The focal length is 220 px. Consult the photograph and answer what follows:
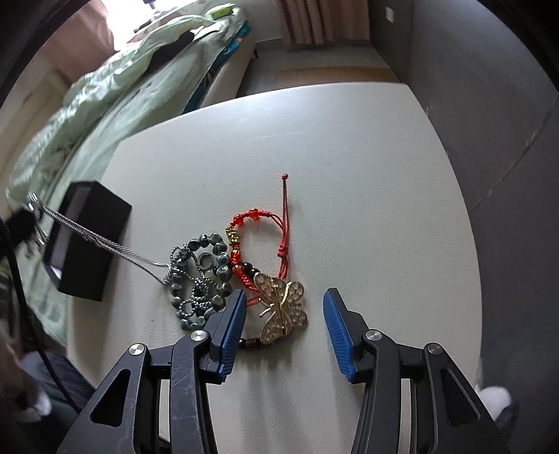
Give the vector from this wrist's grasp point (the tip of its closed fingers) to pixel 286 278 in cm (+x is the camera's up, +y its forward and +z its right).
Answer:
(1.3, 0.4, 0.2)

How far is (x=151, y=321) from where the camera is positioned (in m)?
0.144

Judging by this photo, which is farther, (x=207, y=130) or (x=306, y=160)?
(x=207, y=130)

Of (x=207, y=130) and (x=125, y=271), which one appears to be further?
(x=207, y=130)

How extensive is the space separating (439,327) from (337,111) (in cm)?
19.3

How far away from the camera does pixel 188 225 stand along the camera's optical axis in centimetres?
16.5

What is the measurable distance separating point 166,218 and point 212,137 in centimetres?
9.5

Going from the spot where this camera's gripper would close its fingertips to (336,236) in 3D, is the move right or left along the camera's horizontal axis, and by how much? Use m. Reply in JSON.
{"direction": "right", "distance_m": 0.033}

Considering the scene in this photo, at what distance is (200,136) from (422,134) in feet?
0.724

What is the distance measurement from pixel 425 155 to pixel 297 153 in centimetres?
10.5

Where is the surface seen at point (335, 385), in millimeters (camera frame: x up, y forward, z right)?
(-85, 103, 31)

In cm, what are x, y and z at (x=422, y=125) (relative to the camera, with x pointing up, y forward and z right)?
(10.4, 14.4, 12.7)

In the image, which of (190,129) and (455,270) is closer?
(455,270)

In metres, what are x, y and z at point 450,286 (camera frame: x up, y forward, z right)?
(-0.029, 0.102, 0.105)

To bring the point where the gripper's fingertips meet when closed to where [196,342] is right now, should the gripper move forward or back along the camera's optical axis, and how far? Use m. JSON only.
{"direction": "back", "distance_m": 0.055}

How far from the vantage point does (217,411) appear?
10.9 centimetres

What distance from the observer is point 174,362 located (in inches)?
2.45

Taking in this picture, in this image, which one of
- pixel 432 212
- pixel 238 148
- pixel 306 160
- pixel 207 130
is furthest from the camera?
pixel 207 130

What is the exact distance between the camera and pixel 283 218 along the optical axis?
0.481 ft

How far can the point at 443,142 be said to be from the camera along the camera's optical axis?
55.1 centimetres

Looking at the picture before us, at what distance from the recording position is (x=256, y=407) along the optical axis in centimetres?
10.7

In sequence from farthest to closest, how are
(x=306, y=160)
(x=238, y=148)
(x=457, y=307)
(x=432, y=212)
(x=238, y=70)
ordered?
(x=238, y=70)
(x=238, y=148)
(x=306, y=160)
(x=432, y=212)
(x=457, y=307)

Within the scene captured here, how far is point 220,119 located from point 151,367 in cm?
23.3

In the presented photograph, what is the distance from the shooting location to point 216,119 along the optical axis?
20.8 centimetres

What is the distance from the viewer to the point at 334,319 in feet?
0.317

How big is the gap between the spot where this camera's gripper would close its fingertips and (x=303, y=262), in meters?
0.026

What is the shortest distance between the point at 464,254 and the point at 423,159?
7.9 cm
